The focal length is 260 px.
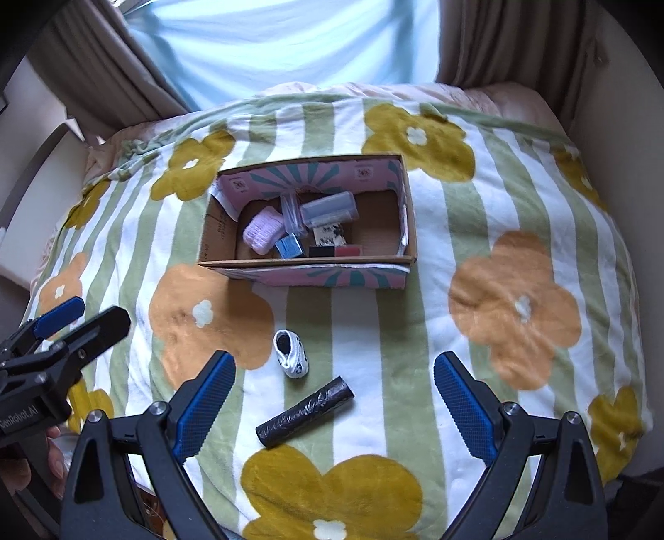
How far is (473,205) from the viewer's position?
15.08 inches

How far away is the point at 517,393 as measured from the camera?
0.281m

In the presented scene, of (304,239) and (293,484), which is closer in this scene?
(293,484)

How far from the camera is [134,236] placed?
48.7 centimetres

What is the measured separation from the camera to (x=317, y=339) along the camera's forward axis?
1.244 feet

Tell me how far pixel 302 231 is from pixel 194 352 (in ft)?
0.927

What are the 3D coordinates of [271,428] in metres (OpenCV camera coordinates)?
(-0.085, 0.201, 0.307)

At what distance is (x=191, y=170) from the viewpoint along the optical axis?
1.727ft

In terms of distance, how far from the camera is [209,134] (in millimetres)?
573

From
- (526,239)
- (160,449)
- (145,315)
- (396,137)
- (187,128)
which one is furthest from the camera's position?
(187,128)

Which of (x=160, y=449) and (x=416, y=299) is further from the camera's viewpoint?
(x=416, y=299)

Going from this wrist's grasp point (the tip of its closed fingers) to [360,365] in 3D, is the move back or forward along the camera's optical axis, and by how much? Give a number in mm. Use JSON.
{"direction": "forward", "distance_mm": 228}

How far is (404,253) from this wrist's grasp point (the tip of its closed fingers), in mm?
246

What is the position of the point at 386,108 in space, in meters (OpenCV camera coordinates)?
(0.133, -0.426, 0.503)

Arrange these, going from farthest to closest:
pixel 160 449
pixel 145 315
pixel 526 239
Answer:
pixel 145 315 > pixel 526 239 > pixel 160 449

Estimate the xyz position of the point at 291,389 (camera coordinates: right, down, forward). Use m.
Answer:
(-0.061, 0.156, 0.354)

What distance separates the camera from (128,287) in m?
0.441

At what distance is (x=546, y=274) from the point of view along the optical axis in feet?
1.122

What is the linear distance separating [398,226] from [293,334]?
0.795 feet

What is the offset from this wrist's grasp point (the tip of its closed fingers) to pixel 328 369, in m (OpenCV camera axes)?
(-0.007, 0.089, 0.231)

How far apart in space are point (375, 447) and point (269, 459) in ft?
0.482

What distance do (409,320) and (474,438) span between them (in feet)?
1.027

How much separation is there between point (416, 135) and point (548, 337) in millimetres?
474

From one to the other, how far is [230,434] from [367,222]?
1.339 ft

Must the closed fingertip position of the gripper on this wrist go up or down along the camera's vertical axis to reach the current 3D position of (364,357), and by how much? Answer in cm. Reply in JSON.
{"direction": "down", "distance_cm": 7.1}

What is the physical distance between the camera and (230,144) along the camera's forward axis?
555mm

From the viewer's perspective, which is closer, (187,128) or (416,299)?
(416,299)
